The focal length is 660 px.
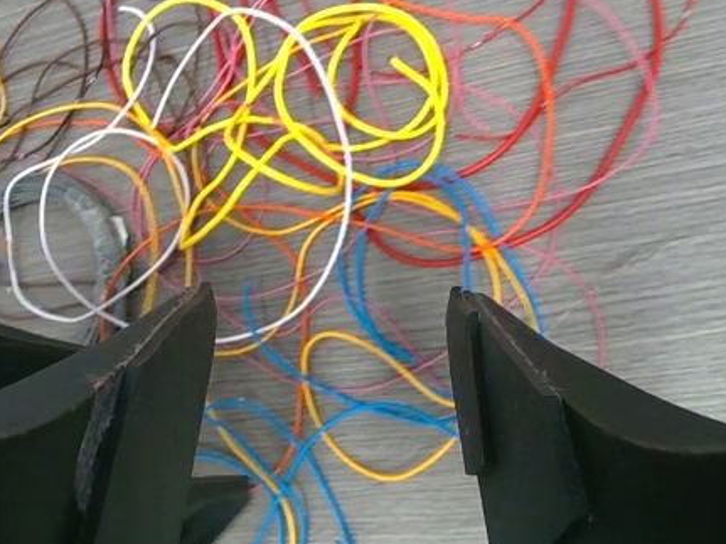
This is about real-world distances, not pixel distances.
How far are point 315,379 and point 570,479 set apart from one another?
0.216 metres

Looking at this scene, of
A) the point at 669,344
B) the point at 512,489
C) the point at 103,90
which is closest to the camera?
the point at 512,489

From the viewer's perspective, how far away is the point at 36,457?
66 mm

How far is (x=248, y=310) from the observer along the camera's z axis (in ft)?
0.984

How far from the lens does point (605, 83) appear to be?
26.8 cm

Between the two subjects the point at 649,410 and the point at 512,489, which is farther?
the point at 512,489

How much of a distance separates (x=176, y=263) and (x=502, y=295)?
0.152 meters

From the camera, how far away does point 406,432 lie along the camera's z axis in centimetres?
27.8

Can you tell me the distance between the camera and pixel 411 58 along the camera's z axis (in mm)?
290

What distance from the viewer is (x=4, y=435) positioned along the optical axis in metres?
0.065

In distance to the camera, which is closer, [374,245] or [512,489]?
[512,489]

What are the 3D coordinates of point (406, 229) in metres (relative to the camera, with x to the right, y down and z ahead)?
(0.019, -0.018, 0.283)

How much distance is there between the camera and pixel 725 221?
0.253 meters

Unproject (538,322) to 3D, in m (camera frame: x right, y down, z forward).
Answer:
(0.069, 0.020, 0.266)

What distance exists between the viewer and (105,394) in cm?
8.6

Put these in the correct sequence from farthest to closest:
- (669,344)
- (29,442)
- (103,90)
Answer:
(103,90) > (669,344) > (29,442)

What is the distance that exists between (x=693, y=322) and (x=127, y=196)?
0.847ft

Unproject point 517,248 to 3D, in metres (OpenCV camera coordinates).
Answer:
(0.063, -0.010, 0.271)

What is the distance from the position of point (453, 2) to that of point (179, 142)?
0.145 metres

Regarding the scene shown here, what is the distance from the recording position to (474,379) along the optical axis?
0.134 m

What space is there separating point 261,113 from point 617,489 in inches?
10.50

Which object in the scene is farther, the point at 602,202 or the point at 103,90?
the point at 103,90

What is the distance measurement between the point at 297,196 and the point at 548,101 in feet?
0.379
